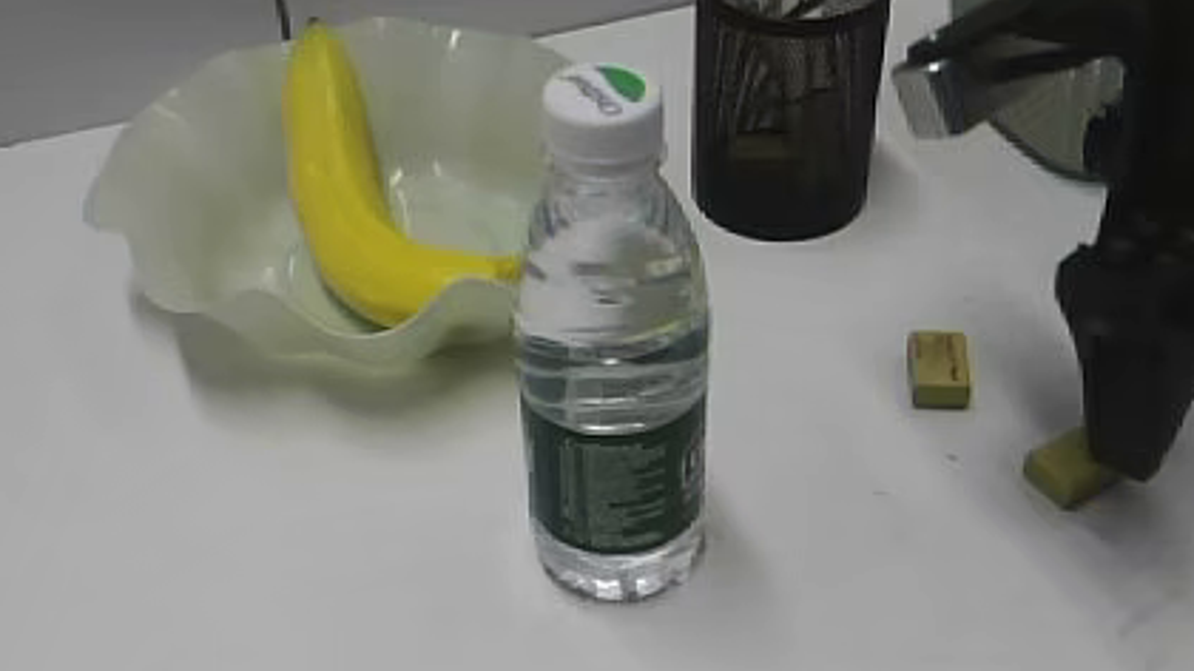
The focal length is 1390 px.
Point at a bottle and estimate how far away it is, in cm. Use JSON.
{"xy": [609, 288], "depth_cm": 36.6}
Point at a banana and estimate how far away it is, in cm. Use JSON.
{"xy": [382, 274], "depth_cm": 53.0}
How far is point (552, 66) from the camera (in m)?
0.598
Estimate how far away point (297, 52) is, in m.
0.600
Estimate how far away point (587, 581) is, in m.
0.449
